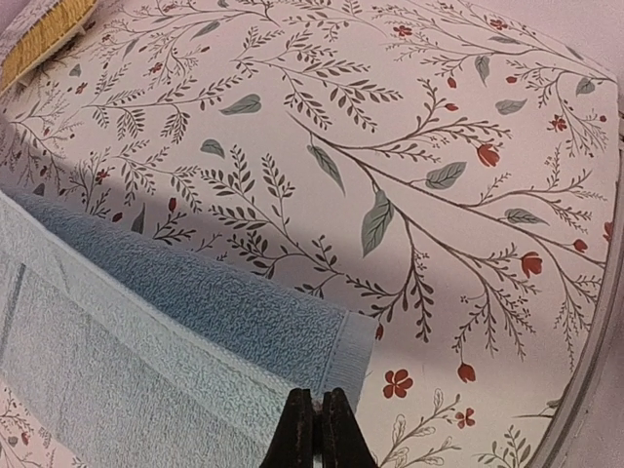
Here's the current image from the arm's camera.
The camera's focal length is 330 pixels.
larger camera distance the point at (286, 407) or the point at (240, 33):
The point at (240, 33)
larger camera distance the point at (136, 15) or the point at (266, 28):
The point at (136, 15)
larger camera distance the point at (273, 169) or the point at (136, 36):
The point at (136, 36)
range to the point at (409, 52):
22.3 cm
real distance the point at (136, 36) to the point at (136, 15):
5.4 cm
